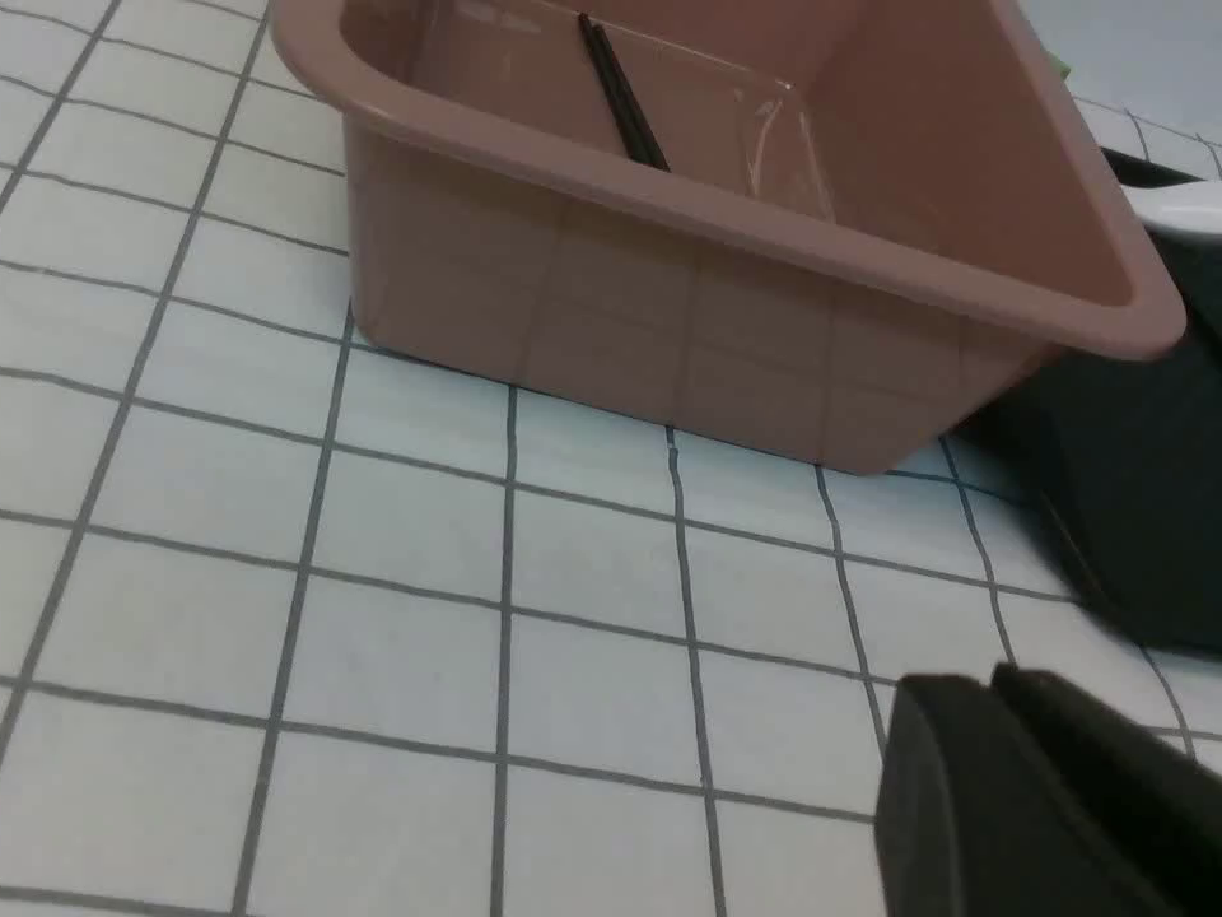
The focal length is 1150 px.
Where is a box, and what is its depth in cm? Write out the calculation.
Pixel: (735, 317)
Endpoints: (349, 236), (1147, 236)
Span in the image = 1147 - 349 = 798 px
Physical span: about 21.3 cm
Distance from the camera = focal length * physical span / span in the image = 1150 * 21.3 / 798 = 30.7 cm
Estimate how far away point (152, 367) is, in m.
0.286
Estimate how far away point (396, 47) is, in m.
0.362
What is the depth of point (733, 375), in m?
0.307
